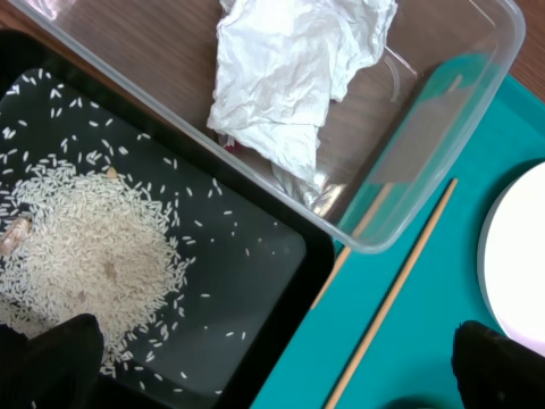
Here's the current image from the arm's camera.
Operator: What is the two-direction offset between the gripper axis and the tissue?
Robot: 11 mm to the right and 60 mm up, roughly.
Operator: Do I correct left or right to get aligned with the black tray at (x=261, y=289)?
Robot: I'd say left.
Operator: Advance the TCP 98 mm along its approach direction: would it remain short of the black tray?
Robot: yes
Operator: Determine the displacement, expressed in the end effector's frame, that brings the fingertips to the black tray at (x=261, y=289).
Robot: In the tool frame, the offset from the fingertips to the black tray at (x=261, y=289) is 15 mm to the left, 115 mm down and 161 mm forward.
